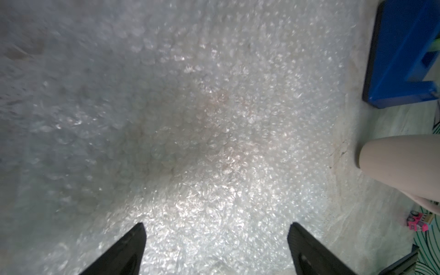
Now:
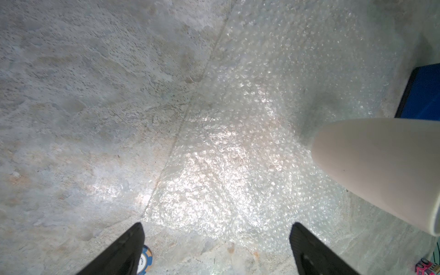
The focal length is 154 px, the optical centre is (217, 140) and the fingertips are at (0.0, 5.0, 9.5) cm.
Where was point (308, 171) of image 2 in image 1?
[278, 159]
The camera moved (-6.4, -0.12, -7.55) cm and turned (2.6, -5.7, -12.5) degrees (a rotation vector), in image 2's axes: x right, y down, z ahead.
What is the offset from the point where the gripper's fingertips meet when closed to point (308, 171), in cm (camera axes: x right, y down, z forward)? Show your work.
Same point in image 1: (278, 159)
Lens distortion: small
With the camera's turn undone = (278, 159) rotated by (-2.6, 5.7, 12.5) degrees = (290, 182)
Parallax in x = 290 - 308 = -18 px
Pixels from centre = 290 - 217 = 73 px
Depth = (focal length × move right - pixels from centre × move ahead) / parallax = (154 × (-6.4) - 73 × (-7.55)) / (-18) = (-985.6 - (-551.15)) / (-18) = -434.45 / (-18) = 24.1 cm
Right of the camera ≈ 14.3 cm
Down from the camera ≈ 4.6 cm
Offset = (right, down, depth) - fingertips = (14.3, 4.6, 24.1) - (0.0, 5.0, 9.5) = (14.3, -0.4, 14.6) cm
Is that point where the fingertips would close? no
